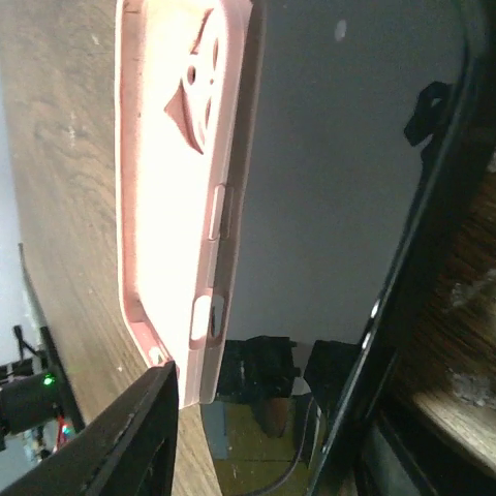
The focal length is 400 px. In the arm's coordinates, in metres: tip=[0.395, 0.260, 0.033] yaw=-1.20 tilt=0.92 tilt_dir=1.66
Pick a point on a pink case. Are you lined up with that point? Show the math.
Pink case: at (176, 82)
Spot straight below the gripper: (296, 380)
Offset right in the image: about -0.064 m
Offset up in the image: about 0.079 m
Image right, in the arm's axes = (cos(yaw), sin(yaw)) = (cos(-1.20), sin(-1.20)) = (0.362, -0.932)
Image up, in the arm's axes = (-sin(yaw), cos(yaw)) = (0.932, 0.362)
Move = offset right * image right + offset up * image up = -0.064 * (0.362, -0.932) + 0.079 * (0.932, 0.362) = (0.050, 0.088) m
New position = tip + move = (0.395, 0.260) + (0.050, 0.088) = (0.445, 0.348) m
Length of the move = sqrt(0.050^2 + 0.088^2) = 0.101 m
Lined up (within 0.02 m)? 0.101 >= 0.02, so no
